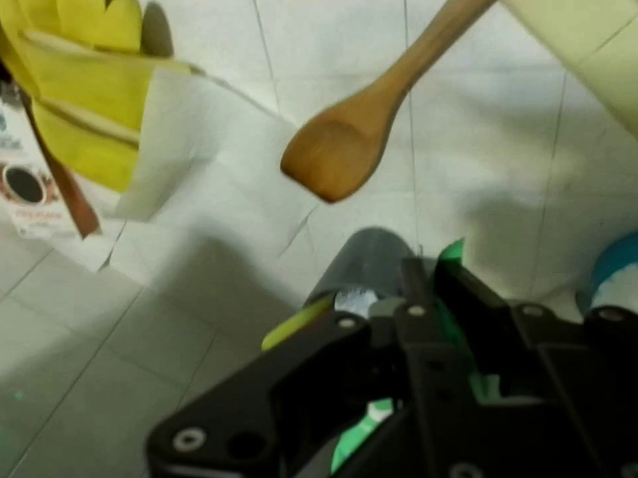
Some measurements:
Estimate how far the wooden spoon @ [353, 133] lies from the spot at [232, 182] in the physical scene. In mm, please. Around 138 mm.
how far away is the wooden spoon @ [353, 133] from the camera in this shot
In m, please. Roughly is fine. Around 0.38 m.
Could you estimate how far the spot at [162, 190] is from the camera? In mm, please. Around 448 mm.
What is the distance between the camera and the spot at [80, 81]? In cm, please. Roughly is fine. Around 37 cm.
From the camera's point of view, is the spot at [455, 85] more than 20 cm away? Yes.
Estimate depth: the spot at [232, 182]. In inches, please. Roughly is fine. Around 18 in.
